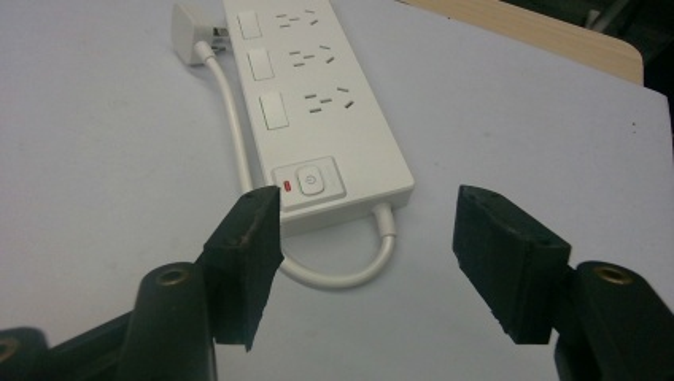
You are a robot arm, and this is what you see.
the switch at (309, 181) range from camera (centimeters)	19.9
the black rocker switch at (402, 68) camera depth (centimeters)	Not visible.
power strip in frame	Yes.
